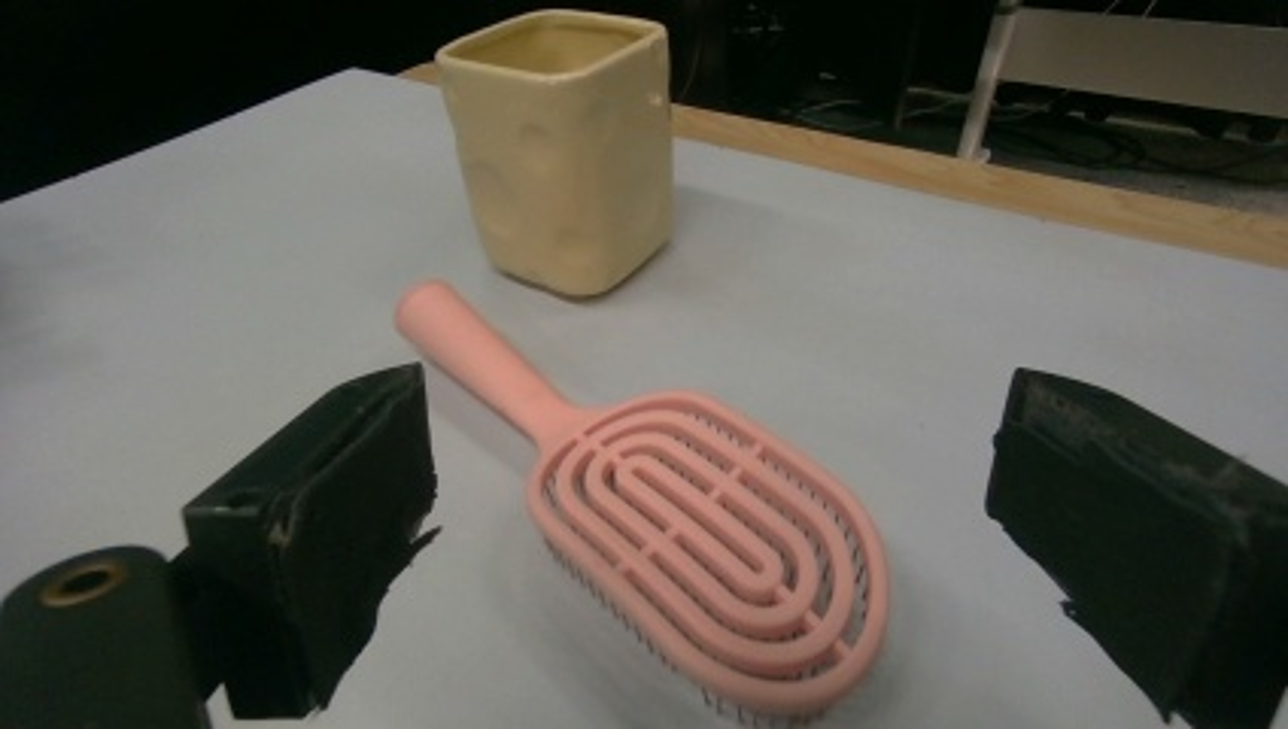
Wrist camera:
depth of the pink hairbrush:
19.4 centimeters
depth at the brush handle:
27.0 centimeters
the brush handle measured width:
2.3 centimeters
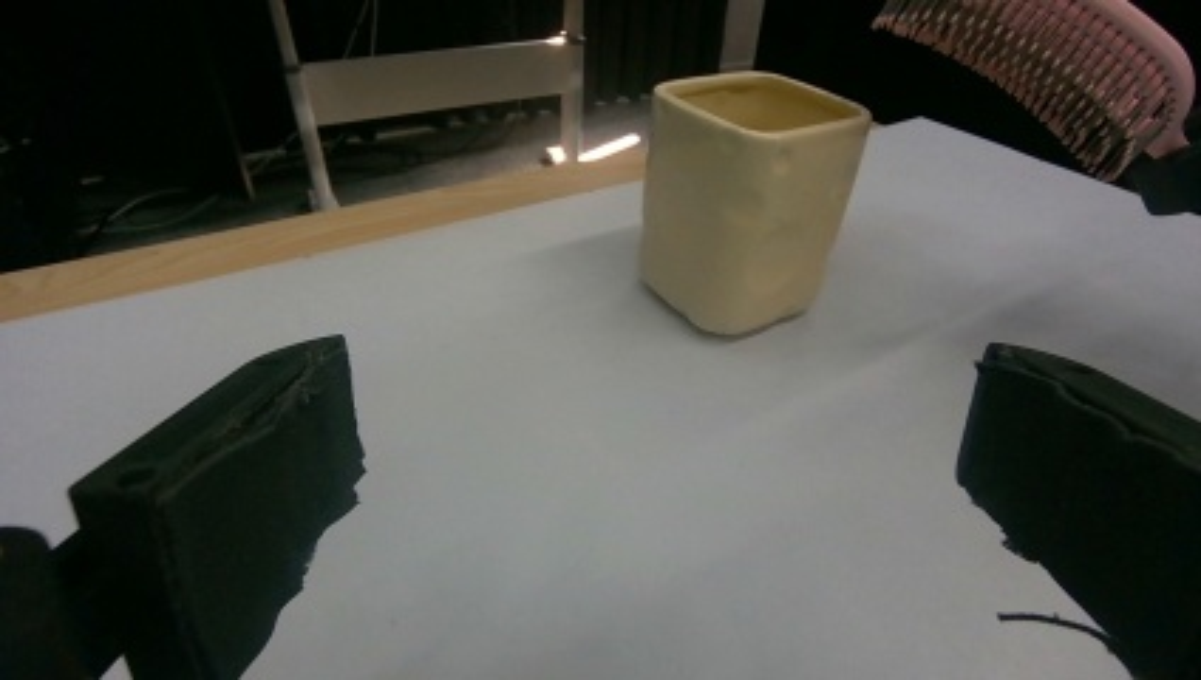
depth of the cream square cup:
25.3 centimeters
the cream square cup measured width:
9.8 centimeters
